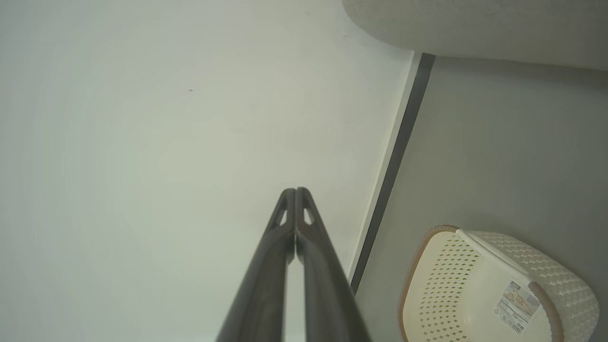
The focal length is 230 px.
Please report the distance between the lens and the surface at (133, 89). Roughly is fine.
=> roughly 47 centimeters
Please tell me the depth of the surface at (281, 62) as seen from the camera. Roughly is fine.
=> roughly 51 centimeters
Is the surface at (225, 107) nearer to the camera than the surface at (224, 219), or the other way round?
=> the surface at (225, 107)
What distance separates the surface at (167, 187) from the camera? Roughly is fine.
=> roughly 58 centimeters
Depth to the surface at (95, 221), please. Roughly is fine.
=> roughly 57 centimeters
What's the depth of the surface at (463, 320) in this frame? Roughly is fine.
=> roughly 48 centimeters
